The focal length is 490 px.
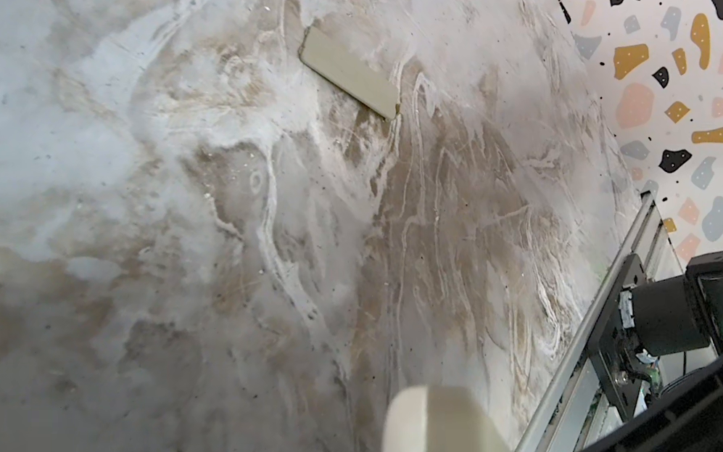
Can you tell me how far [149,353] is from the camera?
164mm

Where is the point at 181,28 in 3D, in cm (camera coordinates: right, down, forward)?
(-6.7, -7.2, 20.6)

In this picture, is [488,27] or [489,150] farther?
[488,27]

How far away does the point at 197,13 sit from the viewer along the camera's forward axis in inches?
8.38

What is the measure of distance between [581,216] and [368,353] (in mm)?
309

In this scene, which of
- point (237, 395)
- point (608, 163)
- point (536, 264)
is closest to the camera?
point (237, 395)

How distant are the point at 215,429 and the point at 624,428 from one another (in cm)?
12.4

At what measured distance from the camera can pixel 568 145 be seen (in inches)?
18.66

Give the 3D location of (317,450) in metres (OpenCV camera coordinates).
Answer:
(-0.014, 0.078, 0.189)

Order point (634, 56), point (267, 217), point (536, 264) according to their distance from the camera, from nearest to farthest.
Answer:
point (267, 217), point (536, 264), point (634, 56)

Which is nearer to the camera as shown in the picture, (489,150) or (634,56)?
(489,150)

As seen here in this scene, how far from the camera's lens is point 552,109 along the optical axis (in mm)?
470

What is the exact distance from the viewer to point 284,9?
0.247m

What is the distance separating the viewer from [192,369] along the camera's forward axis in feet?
0.558

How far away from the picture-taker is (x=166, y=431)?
0.526 feet

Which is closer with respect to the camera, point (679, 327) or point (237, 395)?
point (237, 395)

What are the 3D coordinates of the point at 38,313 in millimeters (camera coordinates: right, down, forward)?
(-83, 21, 150)

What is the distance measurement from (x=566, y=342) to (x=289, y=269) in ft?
0.780

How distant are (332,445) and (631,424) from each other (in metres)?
0.115

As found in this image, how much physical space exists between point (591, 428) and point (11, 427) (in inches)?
12.92

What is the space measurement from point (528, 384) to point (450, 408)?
25.4cm

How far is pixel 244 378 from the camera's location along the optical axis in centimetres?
18.0

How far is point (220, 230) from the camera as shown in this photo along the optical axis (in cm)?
19.1
